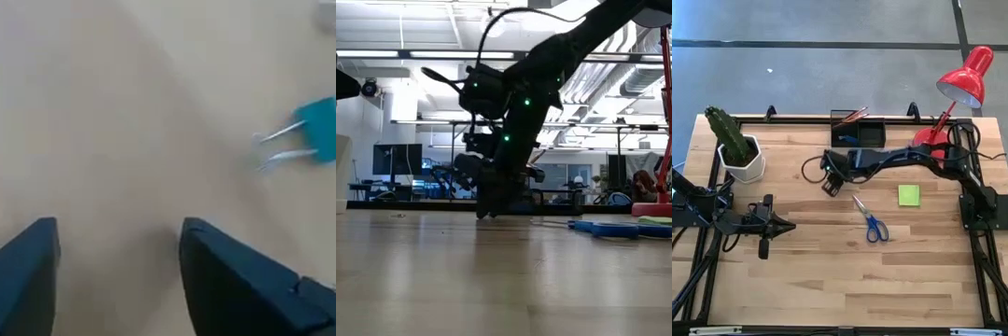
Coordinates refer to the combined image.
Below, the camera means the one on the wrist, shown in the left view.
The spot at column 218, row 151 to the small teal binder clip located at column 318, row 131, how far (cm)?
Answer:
2.4 centimeters.
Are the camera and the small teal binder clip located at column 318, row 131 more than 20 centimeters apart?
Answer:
No.
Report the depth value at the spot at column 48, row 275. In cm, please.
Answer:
8.8 centimeters.
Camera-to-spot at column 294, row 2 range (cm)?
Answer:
11.8 centimeters.
